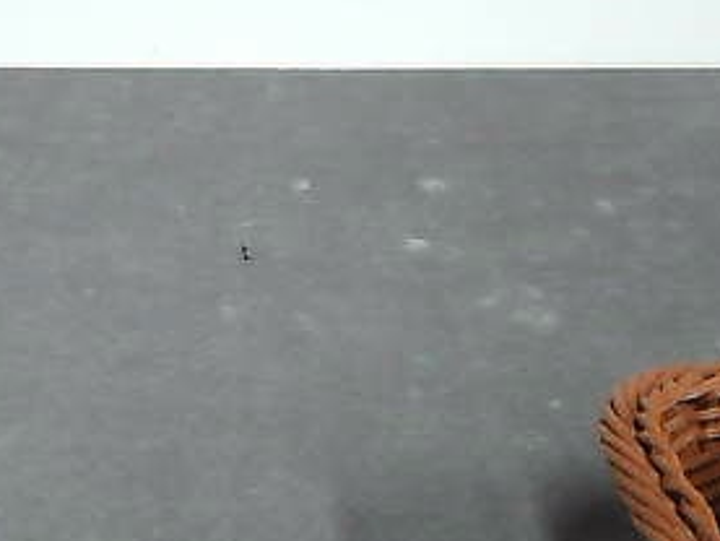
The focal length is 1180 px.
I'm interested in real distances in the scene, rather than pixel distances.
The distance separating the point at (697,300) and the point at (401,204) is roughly 145 mm.
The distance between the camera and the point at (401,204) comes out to 578 mm.
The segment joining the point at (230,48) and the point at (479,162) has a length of 213 mm.
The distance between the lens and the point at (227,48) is 761 mm.
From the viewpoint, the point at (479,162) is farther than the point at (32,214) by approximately 89 mm.
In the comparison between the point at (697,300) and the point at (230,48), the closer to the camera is the point at (697,300).
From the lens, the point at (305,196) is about 579 mm away.
